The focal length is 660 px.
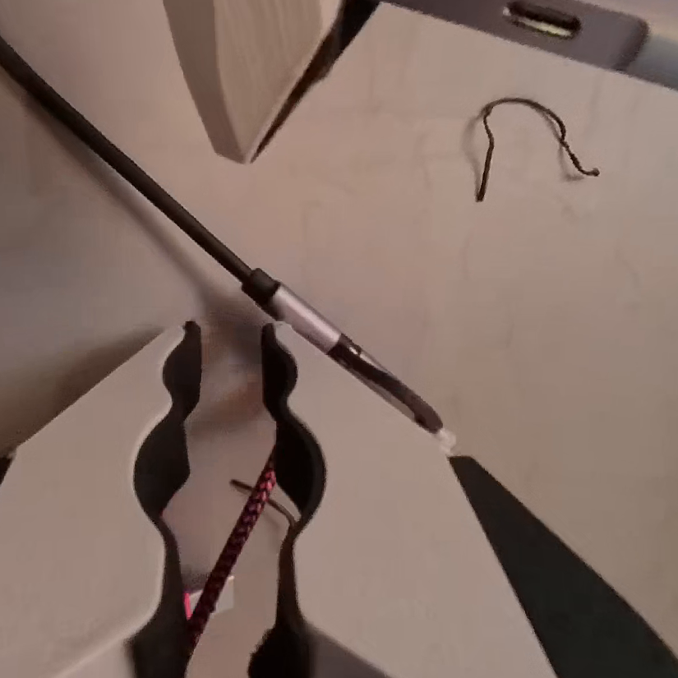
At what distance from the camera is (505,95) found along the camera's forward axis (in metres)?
0.220

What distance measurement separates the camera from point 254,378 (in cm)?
16.9

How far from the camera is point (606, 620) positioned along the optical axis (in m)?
0.075

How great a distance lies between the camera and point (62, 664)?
6.0 centimetres

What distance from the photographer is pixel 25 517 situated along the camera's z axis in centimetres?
7.6

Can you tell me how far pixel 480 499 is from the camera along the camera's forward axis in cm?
9.0

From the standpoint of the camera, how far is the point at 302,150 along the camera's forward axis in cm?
17.8

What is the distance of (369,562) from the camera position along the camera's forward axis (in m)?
0.077
